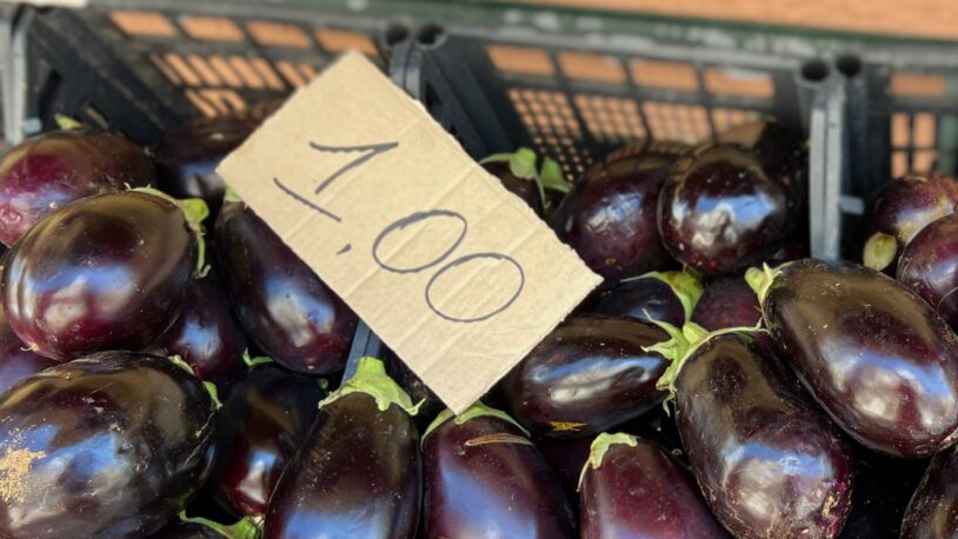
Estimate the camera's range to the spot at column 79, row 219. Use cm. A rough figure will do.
93 cm or so.

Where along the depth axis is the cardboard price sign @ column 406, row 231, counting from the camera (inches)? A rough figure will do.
About 39 in.

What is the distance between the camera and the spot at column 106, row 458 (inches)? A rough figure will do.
34 in or so.

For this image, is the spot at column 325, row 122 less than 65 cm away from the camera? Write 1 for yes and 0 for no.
0

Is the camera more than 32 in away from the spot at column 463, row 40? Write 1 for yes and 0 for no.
1

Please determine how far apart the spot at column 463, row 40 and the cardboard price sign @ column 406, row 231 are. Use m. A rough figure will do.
They're about 0.16 m apart.

